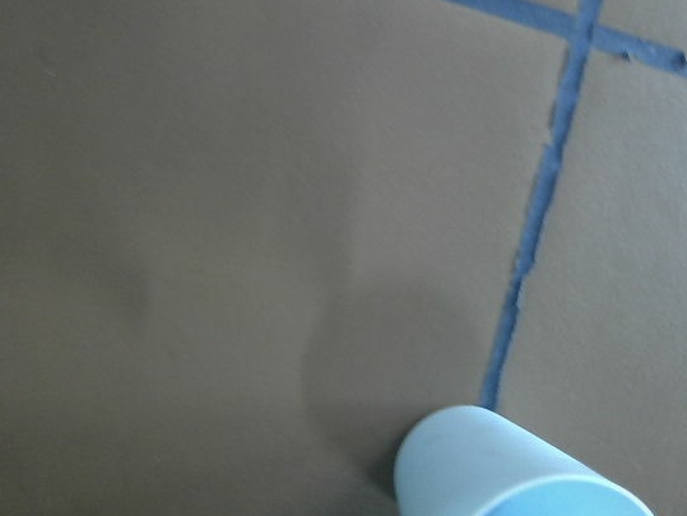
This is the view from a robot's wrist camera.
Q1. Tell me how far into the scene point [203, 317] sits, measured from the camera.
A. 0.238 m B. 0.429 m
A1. A

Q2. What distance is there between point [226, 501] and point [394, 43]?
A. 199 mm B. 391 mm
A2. A

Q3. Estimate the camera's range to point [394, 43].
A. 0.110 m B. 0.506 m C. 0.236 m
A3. C

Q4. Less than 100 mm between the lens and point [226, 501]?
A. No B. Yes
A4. A

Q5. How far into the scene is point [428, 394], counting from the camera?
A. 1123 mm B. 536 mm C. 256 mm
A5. C

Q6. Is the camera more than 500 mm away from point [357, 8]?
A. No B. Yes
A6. A

